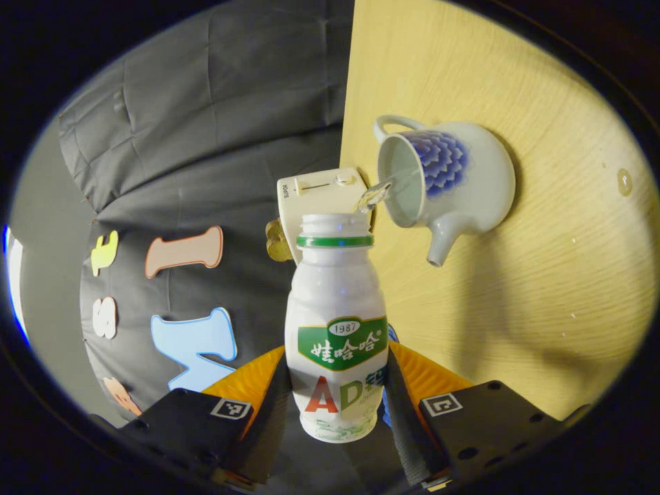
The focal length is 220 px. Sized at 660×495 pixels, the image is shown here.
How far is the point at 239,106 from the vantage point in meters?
0.505

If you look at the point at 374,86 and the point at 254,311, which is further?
the point at 254,311

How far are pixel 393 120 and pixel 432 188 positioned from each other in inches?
4.61

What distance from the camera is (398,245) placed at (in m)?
0.362

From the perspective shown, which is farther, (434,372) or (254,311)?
(254,311)

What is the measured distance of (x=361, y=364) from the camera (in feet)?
0.312

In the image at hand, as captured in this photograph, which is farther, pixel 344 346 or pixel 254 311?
pixel 254 311

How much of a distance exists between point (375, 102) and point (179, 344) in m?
0.829

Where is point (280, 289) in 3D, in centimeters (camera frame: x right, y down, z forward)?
(-13.4, 13.0, 57.8)

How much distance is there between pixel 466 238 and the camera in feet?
0.619

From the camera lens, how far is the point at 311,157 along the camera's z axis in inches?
29.42

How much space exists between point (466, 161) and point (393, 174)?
0.223 ft

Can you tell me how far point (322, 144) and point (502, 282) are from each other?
2.567 ft

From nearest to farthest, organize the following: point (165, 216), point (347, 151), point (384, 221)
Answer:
point (384, 221) < point (347, 151) < point (165, 216)

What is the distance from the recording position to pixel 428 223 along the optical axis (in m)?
0.132

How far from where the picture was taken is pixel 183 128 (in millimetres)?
522

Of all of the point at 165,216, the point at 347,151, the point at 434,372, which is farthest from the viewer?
the point at 165,216

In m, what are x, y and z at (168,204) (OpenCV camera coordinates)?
(-0.667, -0.206, 0.718)

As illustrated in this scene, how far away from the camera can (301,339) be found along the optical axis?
97 mm

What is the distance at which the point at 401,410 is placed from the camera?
0.065 metres

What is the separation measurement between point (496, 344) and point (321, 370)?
17.5cm

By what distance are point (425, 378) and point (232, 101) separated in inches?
31.02

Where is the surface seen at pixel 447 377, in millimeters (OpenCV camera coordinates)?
(58, 73, 79)
